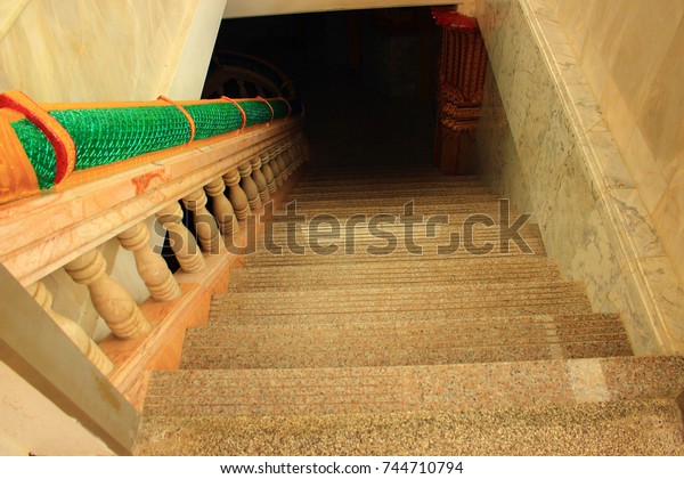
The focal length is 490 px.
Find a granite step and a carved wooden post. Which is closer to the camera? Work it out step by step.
Granite step: at (404, 342), depth ≈ 139.8 cm
Carved wooden post: at (458, 90), depth ≈ 388.7 cm
Depths: 139.8 < 388.7
Closer: granite step
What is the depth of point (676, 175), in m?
1.342
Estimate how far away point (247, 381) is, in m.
1.187
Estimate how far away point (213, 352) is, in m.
1.399
